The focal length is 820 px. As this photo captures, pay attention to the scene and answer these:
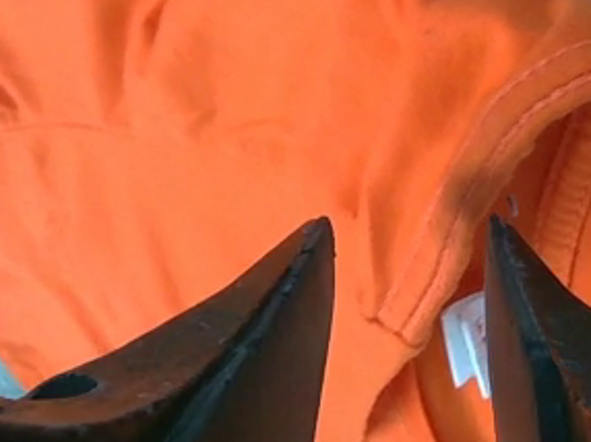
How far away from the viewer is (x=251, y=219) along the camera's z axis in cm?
25.6

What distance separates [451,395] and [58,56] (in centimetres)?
16.6

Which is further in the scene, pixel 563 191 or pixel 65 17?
pixel 65 17

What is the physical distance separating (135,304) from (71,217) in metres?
0.043

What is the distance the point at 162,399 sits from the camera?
7.3cm

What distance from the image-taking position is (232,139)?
237mm

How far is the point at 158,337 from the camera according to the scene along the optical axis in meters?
0.098

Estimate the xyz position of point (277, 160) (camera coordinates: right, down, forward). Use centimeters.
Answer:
(-0.4, -1.7, 22.5)

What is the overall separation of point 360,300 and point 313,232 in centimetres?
6.2

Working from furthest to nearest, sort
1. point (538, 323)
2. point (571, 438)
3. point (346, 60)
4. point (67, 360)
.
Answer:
1. point (67, 360)
2. point (346, 60)
3. point (538, 323)
4. point (571, 438)

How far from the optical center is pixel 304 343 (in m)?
0.125

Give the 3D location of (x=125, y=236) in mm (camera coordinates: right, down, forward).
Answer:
(-63, 5, 323)

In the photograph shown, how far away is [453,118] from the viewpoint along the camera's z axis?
0.155 metres

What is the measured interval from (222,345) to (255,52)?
121mm

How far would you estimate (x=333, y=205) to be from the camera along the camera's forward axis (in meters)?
0.214

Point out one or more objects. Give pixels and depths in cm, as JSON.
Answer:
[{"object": "collar", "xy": [585, 89], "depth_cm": 12.7}, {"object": "white label", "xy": [465, 339], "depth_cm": 19.9}]

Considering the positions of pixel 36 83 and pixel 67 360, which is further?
pixel 67 360

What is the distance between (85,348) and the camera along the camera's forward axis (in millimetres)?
423
